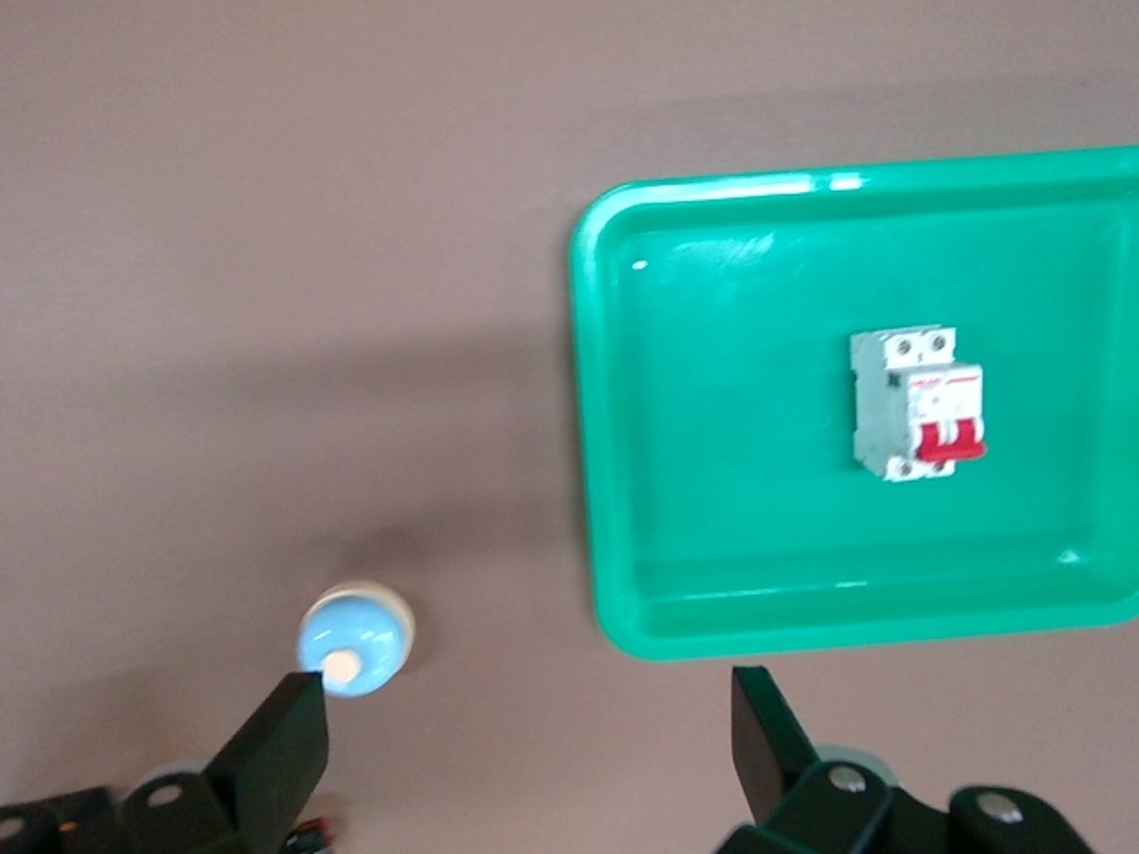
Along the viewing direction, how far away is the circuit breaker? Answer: 33.0 cm
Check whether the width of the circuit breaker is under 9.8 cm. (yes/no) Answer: Yes
